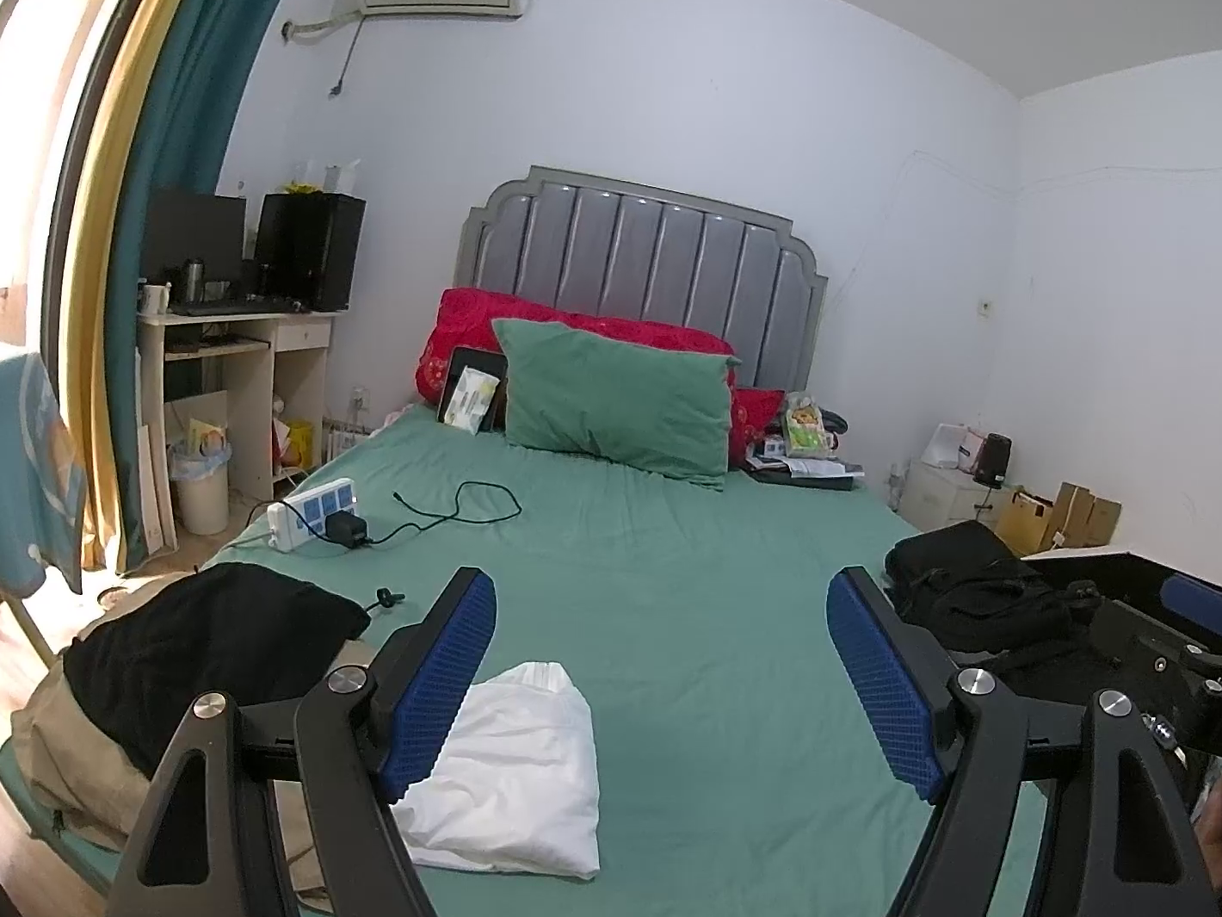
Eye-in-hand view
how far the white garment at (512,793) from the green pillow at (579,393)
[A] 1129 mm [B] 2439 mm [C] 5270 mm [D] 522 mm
A
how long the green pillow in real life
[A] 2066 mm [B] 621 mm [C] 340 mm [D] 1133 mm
B
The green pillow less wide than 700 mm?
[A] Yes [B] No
A
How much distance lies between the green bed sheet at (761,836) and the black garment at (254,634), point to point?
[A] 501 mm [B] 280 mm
A
